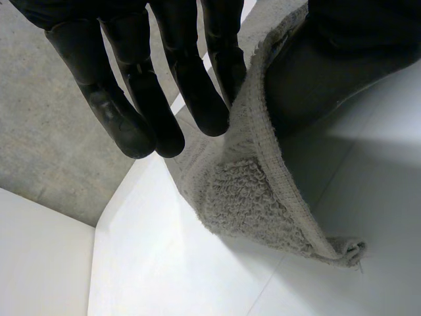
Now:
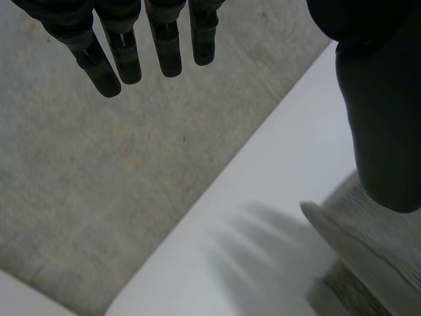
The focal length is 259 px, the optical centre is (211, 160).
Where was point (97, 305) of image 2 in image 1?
[92, 214]
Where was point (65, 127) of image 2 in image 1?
[35, 78]
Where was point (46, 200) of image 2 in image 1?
[34, 139]
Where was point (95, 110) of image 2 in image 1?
[57, 61]
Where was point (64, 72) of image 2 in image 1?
[22, 30]
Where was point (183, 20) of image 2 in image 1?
out of view
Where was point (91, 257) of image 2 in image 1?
[79, 179]
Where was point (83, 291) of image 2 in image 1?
[79, 205]
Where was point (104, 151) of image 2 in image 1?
[72, 95]
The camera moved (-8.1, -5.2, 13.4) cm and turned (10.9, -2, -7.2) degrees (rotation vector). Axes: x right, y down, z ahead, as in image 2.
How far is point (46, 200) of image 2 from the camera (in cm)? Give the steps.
Same point in image 1: (34, 139)
Lens distortion: small
Without the rotation = (34, 139) rotated by (-10.9, 2, 7.2) degrees = (49, 167)
Shift in y = 167 − 200 = -33 px
Pixels from centre = 167 − 160 = 7 px
Depth = (focal length × move down − pixels from centre × move ahead) ÷ shift = (259 × (-5.2) − 7 × 13.4) ÷ (-33) = (-1346.8 − 93.8) ÷ (-33) = -1440.6 ÷ (-33) = 43.7 cm
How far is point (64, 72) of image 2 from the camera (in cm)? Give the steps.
Same point in image 1: (22, 30)
Lens distortion: small
Without the rotation = (22, 30) rotated by (-10.9, 2, 7.2) degrees = (62, 70)
Shift in x = 62 − 64 = -2 px, too small to triangulate
Depth by eye ≈ 42.5 cm
